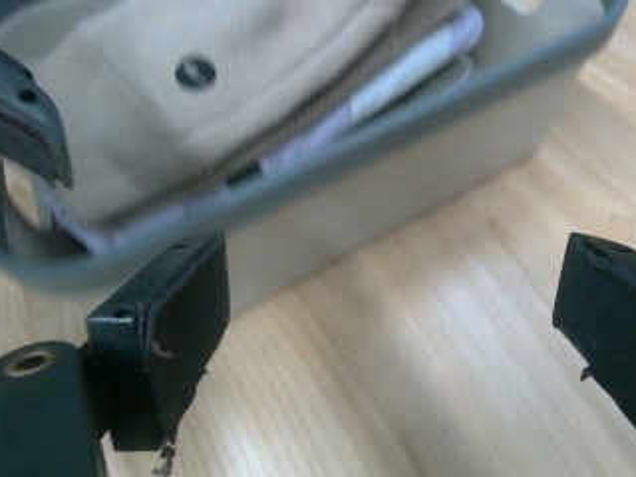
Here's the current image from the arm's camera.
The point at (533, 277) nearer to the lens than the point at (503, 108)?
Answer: No
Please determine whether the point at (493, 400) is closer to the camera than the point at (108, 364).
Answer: No
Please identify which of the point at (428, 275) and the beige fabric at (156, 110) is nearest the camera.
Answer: beige fabric at (156, 110)
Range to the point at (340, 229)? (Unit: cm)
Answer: 19.2
